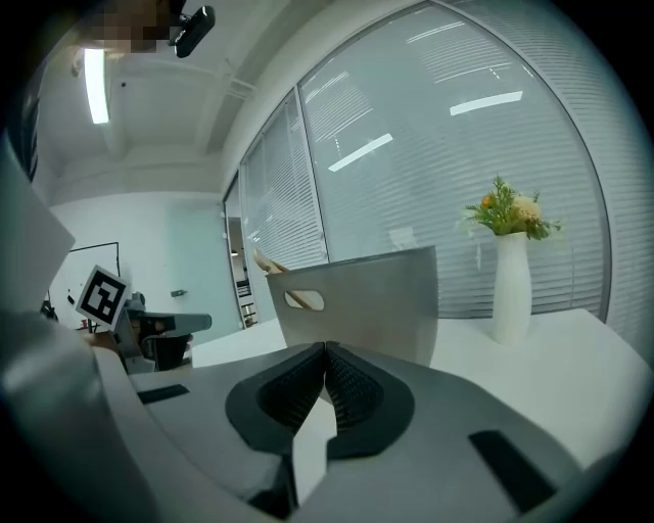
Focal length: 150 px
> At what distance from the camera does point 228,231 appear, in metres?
Its depth is about 2.15 m.
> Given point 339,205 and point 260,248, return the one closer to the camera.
It looks like point 339,205 is nearer.
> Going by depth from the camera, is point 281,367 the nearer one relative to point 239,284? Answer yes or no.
Yes.
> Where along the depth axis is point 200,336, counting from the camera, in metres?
1.69 m from the camera.
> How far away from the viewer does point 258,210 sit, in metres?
I'd estimate 1.24 m.
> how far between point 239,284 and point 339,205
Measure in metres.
Just about 2.18 m.
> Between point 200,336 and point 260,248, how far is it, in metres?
Straight line: 1.71 m.
